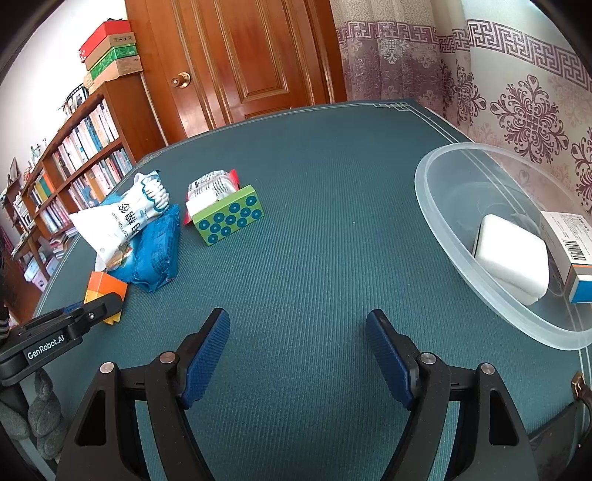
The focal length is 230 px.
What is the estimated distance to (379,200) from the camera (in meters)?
0.191

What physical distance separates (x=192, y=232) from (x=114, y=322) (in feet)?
0.404

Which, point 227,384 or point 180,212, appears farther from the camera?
point 180,212

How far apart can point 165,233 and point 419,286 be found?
0.701 feet

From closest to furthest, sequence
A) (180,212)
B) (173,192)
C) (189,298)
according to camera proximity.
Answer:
(189,298) < (180,212) < (173,192)

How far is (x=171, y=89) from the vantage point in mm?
668

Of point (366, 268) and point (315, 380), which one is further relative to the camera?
point (366, 268)

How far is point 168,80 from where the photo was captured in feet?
2.084

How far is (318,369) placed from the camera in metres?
0.111

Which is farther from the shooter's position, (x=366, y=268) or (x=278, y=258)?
(x=278, y=258)

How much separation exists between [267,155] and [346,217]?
177mm

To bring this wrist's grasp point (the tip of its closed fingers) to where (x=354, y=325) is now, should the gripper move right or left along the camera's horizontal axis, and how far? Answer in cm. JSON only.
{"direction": "right", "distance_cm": 3.2}

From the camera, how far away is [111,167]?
762mm

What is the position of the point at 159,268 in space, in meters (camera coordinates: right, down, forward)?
(-0.115, 0.015, 0.165)

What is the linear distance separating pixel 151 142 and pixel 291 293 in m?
1.008

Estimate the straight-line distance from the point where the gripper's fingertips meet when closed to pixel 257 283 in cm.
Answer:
4.2

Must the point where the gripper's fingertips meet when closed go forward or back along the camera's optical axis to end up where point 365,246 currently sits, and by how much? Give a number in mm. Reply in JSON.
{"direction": "forward", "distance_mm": 30}

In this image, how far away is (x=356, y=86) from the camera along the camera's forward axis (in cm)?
41.2

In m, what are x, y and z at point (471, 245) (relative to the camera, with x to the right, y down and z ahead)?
(0.133, -0.004, 0.137)

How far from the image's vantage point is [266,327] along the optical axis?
0.438 feet

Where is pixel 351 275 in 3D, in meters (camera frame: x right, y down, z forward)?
(0.036, 0.017, 0.146)

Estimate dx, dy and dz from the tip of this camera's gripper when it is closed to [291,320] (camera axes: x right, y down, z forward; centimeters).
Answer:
(-0.5, 0.6, 0.5)

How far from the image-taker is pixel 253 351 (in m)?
0.125

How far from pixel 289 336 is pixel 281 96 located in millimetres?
883

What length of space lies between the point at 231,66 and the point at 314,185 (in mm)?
797

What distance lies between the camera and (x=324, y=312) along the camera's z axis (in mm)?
133

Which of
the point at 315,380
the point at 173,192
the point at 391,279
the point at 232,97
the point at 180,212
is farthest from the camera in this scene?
the point at 232,97
